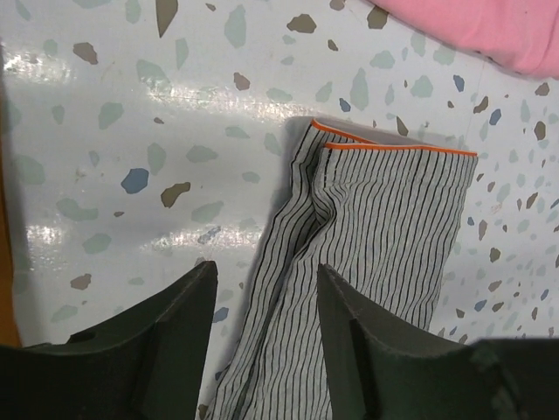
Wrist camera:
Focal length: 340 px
- the fabric near [515, 32] fingertip range (inches): 11
